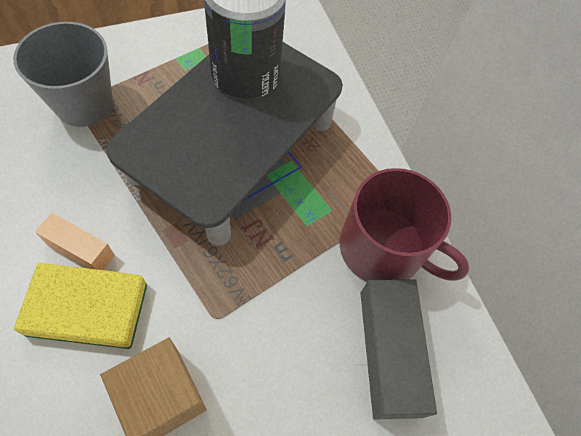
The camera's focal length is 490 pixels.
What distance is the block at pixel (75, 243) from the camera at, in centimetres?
Around 46.5 centimetres

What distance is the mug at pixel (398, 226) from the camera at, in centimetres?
Around 52.4 centimetres

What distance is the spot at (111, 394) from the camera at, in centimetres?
Around 37.9 centimetres

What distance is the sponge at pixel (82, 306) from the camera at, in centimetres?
Around 44.2 centimetres

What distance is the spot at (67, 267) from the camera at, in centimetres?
Around 45.7 centimetres

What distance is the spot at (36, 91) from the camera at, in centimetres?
Around 49.8 centimetres

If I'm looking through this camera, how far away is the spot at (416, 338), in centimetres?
Around 43.5 centimetres

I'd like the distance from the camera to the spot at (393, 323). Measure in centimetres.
Around 44.0 centimetres

